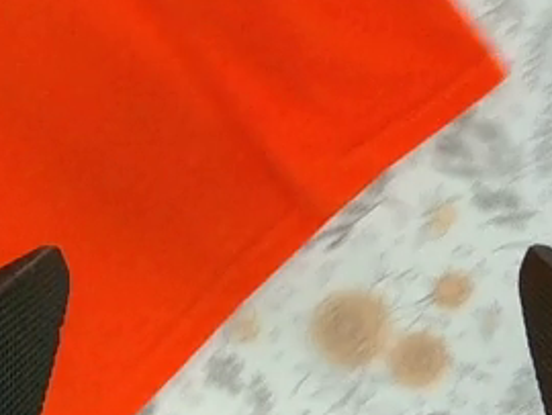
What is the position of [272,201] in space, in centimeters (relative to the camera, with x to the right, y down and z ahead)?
(-0.1, -0.3, 36.8)

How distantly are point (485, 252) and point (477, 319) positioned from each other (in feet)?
0.12

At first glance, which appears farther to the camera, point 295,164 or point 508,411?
point 508,411

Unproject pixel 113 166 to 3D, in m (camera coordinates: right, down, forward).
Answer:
(-0.070, -0.018, 0.350)

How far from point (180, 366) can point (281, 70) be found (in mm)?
143

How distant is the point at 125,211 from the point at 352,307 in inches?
4.64

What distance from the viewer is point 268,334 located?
1.256ft

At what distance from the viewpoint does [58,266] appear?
0.479ft

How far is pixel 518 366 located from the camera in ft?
1.37

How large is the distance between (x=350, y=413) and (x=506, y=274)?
0.10 meters

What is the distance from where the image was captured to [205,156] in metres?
0.36

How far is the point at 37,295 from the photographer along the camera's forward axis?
135mm

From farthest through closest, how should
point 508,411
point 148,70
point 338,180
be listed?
point 508,411, point 338,180, point 148,70

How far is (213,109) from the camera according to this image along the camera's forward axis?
0.35 metres

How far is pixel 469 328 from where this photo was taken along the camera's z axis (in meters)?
0.41

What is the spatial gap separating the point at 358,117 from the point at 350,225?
0.169ft

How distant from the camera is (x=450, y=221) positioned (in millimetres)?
393

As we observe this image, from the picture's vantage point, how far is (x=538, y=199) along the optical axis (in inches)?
15.78

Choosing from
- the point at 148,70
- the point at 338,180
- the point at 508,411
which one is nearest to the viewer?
the point at 148,70

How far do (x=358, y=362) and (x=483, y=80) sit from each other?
149mm

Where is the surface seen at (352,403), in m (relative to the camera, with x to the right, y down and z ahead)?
(0.038, 0.096, 0.400)

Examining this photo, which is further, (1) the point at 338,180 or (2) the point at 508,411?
(2) the point at 508,411
